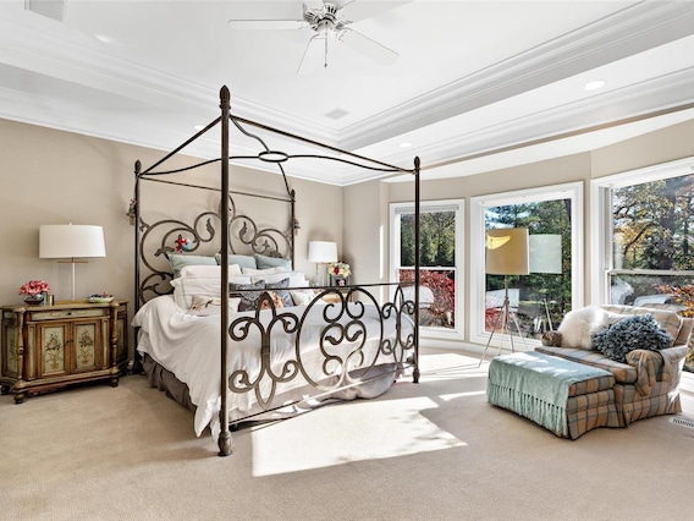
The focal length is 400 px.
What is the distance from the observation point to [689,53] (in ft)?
8.86

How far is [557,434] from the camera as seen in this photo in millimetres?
2705

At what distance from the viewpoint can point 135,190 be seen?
4186 millimetres

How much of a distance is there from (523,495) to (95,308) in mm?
3612

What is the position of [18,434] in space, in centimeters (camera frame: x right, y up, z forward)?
(-223, -118, 267)

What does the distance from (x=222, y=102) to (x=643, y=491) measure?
10.6 ft

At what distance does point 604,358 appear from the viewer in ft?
10.5

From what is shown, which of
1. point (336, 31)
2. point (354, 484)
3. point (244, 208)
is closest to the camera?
point (354, 484)

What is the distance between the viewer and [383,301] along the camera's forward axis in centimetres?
577

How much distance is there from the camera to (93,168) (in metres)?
3.96

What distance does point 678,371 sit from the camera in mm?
3081

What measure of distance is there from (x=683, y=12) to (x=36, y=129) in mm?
5137

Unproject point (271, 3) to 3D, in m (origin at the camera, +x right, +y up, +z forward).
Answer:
(-0.50, 1.70, 2.61)

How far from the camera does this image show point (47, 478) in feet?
7.08

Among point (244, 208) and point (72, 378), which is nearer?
point (72, 378)

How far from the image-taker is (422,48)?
3070mm

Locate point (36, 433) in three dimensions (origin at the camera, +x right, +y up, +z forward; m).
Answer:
(-2.13, -1.19, 2.69)

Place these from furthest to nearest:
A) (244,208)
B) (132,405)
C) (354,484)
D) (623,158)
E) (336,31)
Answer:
(244,208) > (623,158) > (132,405) > (336,31) > (354,484)

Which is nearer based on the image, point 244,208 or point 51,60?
point 51,60

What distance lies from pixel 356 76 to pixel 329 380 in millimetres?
2628

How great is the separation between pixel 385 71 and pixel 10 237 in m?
3.66

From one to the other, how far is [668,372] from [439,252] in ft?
9.92

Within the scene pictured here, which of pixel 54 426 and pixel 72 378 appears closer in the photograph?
pixel 54 426
